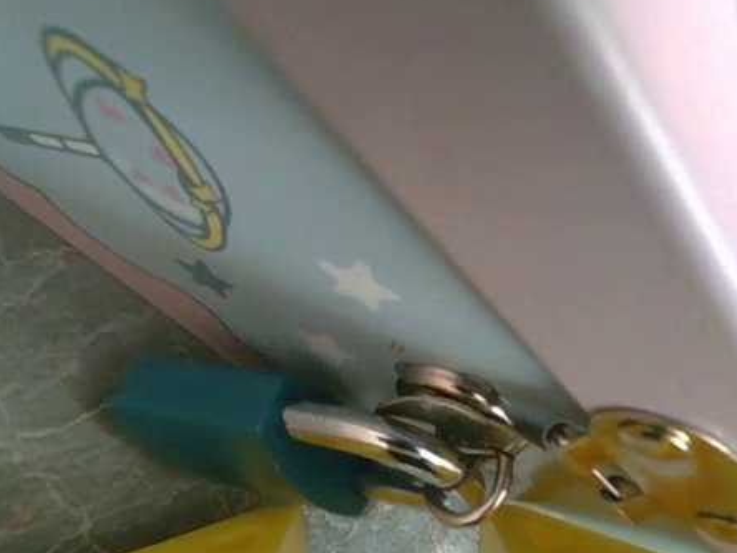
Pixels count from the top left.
Q: i need the depth for point <701, 523>
Measure in centimetres.
A: about 6.3 centimetres
Q: i need the depth for point <88, 489>
Measure in centimetres.
A: about 8.1 centimetres
Q: i need the depth for point <395, 271>
Measure in centimetres.
A: about 6.1 centimetres
Q: i need the depth for point <42, 504>
Measure in centimetres.
A: about 7.7 centimetres
Q: i need the depth for point <608, 502>
Measure in centimetres.
A: about 6.9 centimetres
Q: i need the depth for point <19, 464>
Measure in centimetres.
A: about 7.6 centimetres
